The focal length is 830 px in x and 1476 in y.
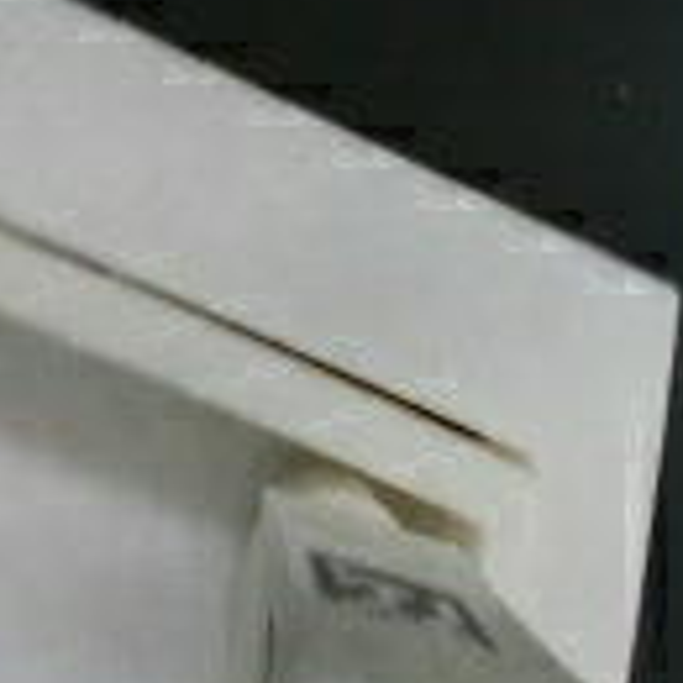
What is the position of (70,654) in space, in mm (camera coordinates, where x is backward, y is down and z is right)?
(-147, 31, -48)

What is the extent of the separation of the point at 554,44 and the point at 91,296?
0.09 m

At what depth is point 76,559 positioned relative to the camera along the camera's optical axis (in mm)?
147

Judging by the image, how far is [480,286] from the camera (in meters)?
0.13

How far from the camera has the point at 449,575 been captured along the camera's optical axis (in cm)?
11.1

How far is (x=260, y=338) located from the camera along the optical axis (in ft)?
0.41

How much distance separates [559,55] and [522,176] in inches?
0.57

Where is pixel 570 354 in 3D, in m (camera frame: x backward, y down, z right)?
(-0.130, 0.001, 0.036)

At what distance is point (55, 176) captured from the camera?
0.12m

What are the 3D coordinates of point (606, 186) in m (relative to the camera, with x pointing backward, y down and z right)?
(-0.160, -0.017, 0.051)

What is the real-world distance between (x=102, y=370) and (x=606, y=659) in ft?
0.29

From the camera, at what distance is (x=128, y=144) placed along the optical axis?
121 mm

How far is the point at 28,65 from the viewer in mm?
119

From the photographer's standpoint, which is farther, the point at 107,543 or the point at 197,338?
the point at 107,543

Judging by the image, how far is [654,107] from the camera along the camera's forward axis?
161mm

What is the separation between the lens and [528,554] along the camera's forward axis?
0.425 ft

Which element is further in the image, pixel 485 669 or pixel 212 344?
pixel 212 344

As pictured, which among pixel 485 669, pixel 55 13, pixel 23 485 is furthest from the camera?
pixel 23 485

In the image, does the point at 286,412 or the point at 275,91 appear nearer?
the point at 286,412

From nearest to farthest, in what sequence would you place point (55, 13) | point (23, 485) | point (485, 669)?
1. point (485, 669)
2. point (55, 13)
3. point (23, 485)

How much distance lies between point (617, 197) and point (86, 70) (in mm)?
98

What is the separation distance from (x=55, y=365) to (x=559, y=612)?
0.09 meters

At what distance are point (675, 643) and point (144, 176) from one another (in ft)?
0.38
